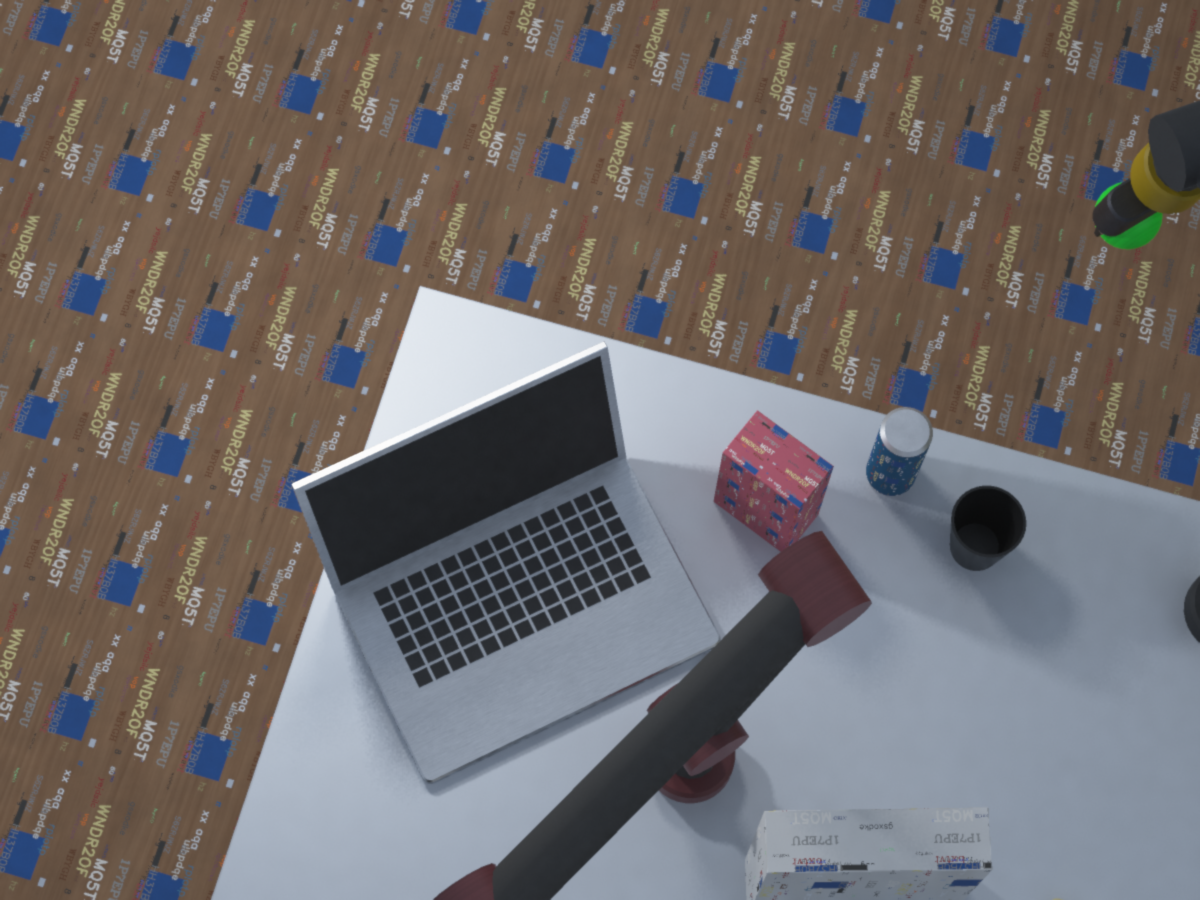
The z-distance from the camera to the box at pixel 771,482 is 2.5 metres.
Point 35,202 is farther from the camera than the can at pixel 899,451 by 0.9 metres.
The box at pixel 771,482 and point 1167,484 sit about 1.1 metres from each other.
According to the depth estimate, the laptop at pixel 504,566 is 2.6 metres from the camera.
